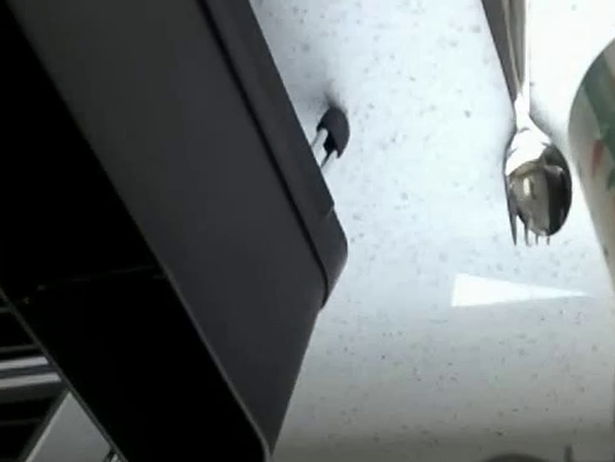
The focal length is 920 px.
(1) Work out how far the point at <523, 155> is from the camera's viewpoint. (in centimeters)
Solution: The camera is 44.4cm from the point at <523, 155>.
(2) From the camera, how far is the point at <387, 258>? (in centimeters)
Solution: Approximately 51.7cm.
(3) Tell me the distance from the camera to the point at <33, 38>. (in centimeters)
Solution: Close to 26.6cm.
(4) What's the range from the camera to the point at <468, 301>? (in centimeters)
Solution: 52.0cm, roughly.
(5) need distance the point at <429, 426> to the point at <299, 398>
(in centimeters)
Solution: About 8.5cm apart.
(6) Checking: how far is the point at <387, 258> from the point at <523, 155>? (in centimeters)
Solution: approx 10.8cm
